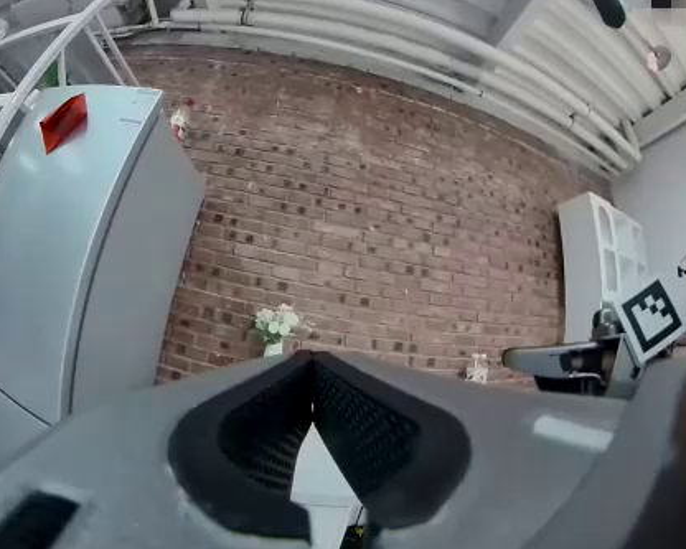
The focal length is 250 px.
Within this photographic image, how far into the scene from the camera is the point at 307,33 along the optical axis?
988 mm

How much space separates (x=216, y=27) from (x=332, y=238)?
142.9cm

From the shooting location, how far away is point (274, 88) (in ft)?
3.67

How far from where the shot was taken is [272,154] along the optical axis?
108.0cm

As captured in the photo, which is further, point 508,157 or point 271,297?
point 508,157

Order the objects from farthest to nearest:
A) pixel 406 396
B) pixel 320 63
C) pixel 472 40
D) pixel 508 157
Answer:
pixel 508 157
pixel 320 63
pixel 472 40
pixel 406 396

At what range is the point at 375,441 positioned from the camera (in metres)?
0.07

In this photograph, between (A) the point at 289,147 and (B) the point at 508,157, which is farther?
(B) the point at 508,157

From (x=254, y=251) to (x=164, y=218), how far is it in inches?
16.59

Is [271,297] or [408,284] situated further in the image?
[408,284]

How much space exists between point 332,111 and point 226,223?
0.85 metres

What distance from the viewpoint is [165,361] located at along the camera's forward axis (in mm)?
887

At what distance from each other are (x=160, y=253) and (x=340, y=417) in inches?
33.45

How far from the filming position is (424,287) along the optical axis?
1192 millimetres

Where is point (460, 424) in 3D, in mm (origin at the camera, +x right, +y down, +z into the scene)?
(31, 39, 60)

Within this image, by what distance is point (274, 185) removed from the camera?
3.500 ft

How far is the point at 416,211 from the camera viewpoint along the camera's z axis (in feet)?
4.02

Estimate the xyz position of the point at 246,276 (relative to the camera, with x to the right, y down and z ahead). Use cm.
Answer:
(-40.5, 1.5, 100.4)

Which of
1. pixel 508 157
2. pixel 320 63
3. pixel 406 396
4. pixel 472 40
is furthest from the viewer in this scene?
pixel 508 157

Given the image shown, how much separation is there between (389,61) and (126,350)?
185.6 cm

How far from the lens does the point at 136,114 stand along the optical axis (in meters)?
0.39

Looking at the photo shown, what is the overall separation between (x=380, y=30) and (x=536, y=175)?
146.8 centimetres

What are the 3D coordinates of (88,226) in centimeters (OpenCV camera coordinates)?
(-52.2, -7.7, 35.1)
